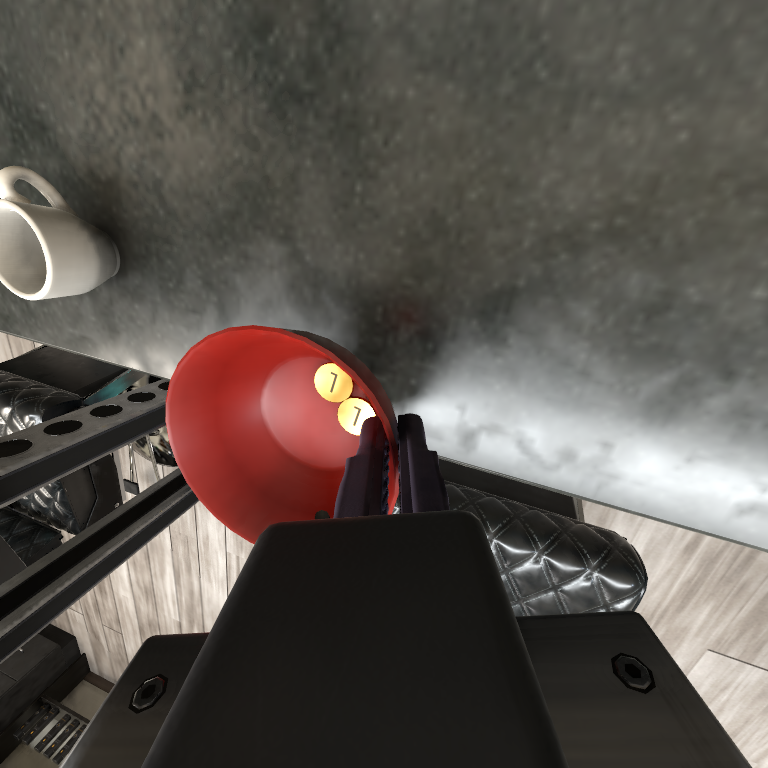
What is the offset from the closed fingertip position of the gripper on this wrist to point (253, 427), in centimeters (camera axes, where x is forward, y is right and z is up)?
(4.0, -8.3, -0.3)

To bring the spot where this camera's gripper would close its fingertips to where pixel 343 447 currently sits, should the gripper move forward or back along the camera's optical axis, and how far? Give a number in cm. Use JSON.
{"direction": "forward", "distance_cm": 3.6}

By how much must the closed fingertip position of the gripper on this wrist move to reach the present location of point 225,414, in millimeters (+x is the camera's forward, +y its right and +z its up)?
(28, -94, 5)

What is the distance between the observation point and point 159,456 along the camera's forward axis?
1644 mm

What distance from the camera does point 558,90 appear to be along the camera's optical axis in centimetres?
16.5

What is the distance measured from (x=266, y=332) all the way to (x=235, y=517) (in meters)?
0.109

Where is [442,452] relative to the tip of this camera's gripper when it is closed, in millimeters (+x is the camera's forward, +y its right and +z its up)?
(79, 37, -26)

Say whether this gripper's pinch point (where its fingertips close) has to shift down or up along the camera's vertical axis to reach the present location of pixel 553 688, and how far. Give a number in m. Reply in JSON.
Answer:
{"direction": "down", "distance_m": 0.017}

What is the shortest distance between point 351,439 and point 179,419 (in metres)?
0.089

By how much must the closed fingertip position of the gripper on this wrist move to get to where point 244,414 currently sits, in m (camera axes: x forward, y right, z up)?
(0.035, -0.087, 0.005)

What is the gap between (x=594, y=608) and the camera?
0.625 m

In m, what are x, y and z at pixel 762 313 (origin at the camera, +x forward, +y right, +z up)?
(0.171, 0.188, 0.035)

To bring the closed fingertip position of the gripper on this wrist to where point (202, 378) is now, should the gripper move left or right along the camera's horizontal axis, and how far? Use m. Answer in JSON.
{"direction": "left", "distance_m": 0.096}

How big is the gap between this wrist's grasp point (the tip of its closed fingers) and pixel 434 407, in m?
0.076

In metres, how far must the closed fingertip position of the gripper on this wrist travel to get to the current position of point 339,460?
0.055

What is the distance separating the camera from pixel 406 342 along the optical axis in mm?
228

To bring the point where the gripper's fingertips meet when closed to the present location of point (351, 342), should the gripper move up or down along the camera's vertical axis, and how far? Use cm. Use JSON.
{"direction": "up", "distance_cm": 5.2}

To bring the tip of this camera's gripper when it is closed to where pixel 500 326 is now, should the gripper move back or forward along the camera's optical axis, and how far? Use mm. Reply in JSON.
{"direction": "forward", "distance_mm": 41}

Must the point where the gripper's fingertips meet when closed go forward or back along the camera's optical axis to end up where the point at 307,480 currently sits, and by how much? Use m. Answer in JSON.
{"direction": "forward", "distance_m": 0.041}
